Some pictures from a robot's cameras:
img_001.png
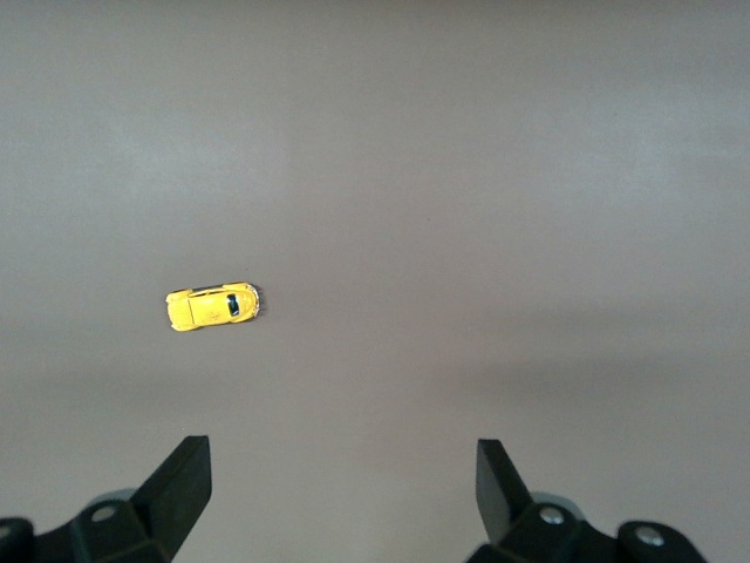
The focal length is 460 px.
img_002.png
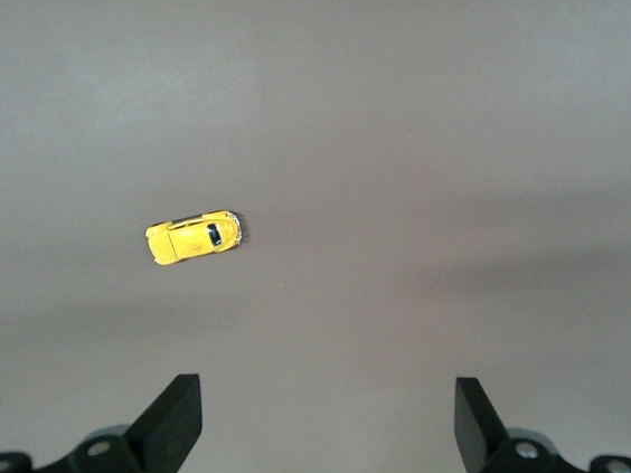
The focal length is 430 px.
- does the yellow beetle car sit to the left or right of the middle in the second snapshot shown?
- left
